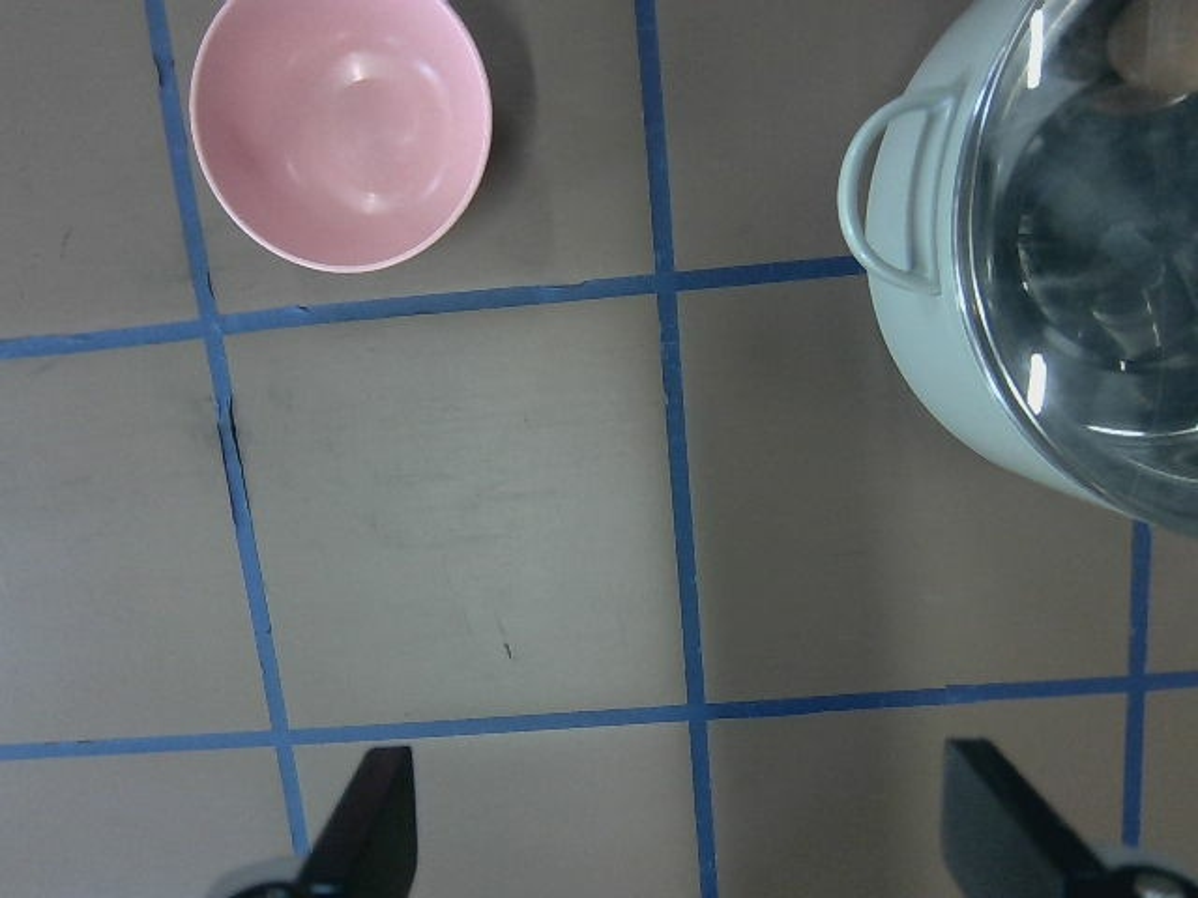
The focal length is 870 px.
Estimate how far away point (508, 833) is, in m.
0.504
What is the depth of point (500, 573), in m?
0.473
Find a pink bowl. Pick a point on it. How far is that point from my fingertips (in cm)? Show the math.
Where the fingertips would meet: at (670, 762), depth: about 16.0 cm
Pink bowl: at (337, 130), depth: about 42.2 cm
Forward = object depth - fingertip depth = 42.2 - 16.0 = 26.2 cm
Right of the fingertips: about -14.3 cm
Down from the fingertips: about -21.3 cm
Total distance = sqrt(forward^2 + right^2 + down^2) = sqrt(26.2^2 + (-14.3)^2 + (-21.3)^2) = 36.7 cm
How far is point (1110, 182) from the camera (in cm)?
38.4
